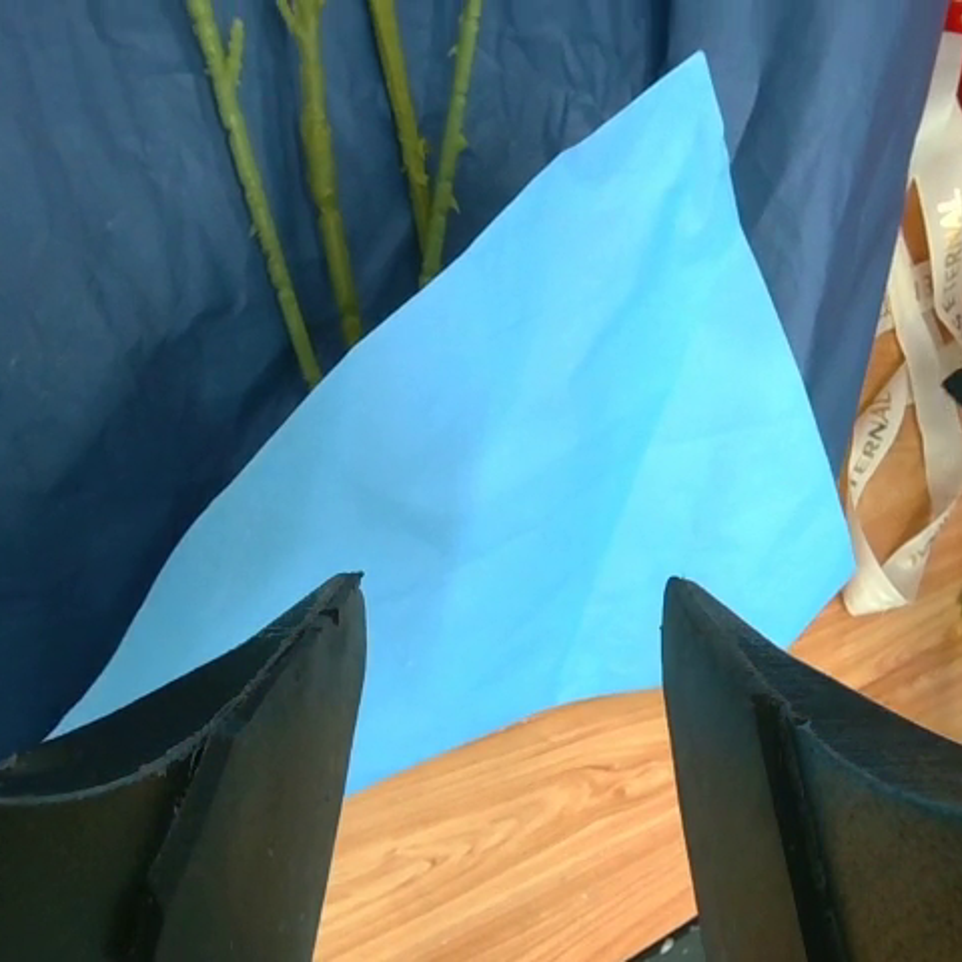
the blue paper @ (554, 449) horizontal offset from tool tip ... right 11 mm
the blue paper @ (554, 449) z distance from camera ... 237 mm
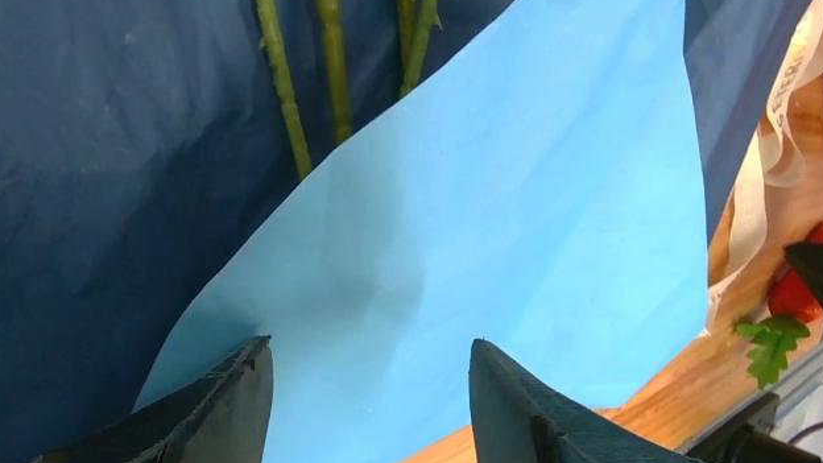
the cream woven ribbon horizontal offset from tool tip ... right 284 mm
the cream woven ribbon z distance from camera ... 399 mm
